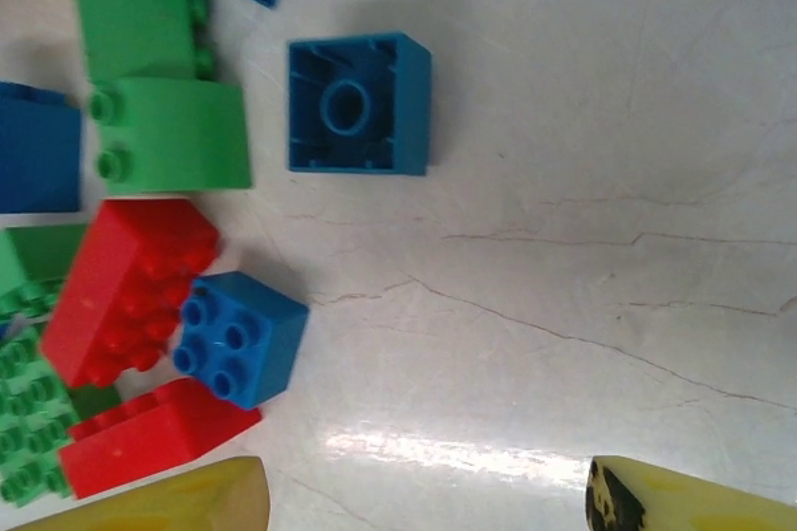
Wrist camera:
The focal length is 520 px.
> If a box is put right beside the longer green lego at (139, 16) on its left-hand side in the picture, is it horizontally closer to the blue brick at (358, 89) than the longer green lego at (139, 16) is?
1) no 2) yes
1
> Would the test x > width / 2 evaluate to true for the small green lego at (36, 252)?
1) yes 2) no
2
> Working right-to-left across the frame, which of the blue brick at (358, 89) and the small green lego at (36, 252) gets handled last, the blue brick at (358, 89) or the small green lego at (36, 252)?
1) the small green lego 2) the blue brick
1
> If only the gripper can be moved, which way, left or right, should it go in the camera image to line up with the longer green lego at (139, 16)?
1) right 2) left
2
